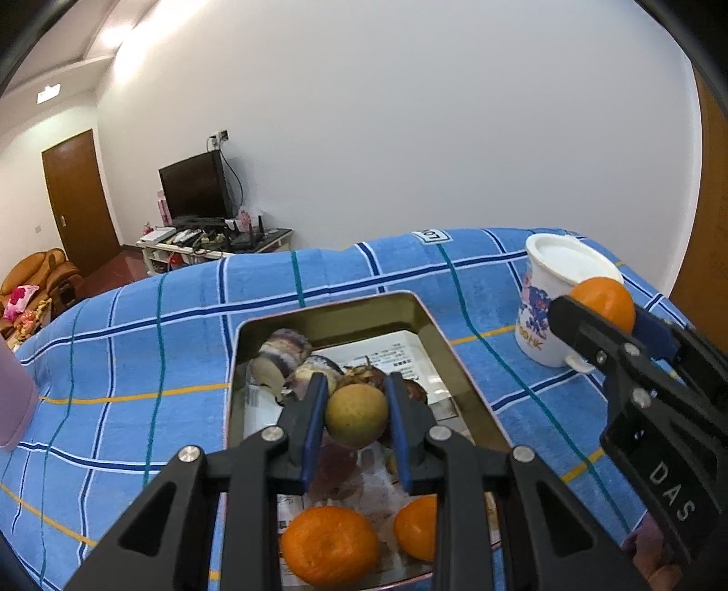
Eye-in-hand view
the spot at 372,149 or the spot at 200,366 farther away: spot at 372,149
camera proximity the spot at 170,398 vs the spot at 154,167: spot at 170,398
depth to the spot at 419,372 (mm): 222
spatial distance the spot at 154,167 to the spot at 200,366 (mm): 2626
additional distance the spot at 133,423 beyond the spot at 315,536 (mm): 83
